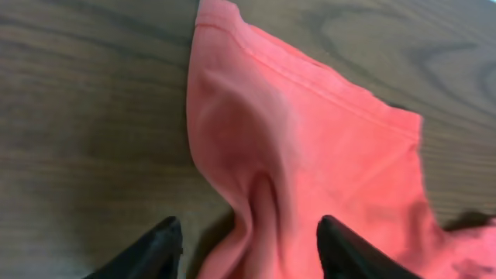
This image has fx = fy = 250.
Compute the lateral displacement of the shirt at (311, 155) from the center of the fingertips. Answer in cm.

Right 4.2 cm.

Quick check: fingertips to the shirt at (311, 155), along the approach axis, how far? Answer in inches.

3.0 in.

